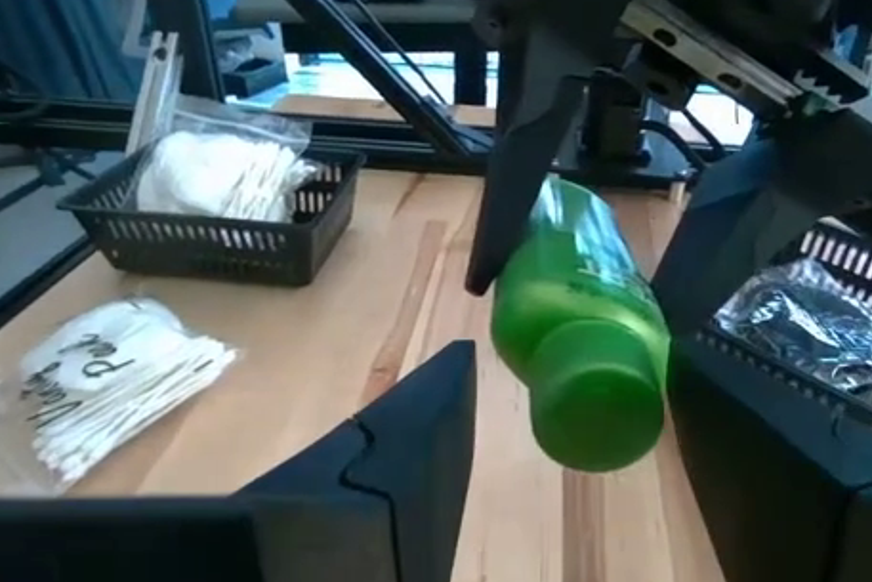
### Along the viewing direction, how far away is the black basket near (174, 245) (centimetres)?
37.1 centimetres

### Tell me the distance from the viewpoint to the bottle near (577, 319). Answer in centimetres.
11.0 centimetres

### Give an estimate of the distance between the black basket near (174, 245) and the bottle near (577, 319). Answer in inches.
13.5 inches

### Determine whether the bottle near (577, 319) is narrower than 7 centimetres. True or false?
true

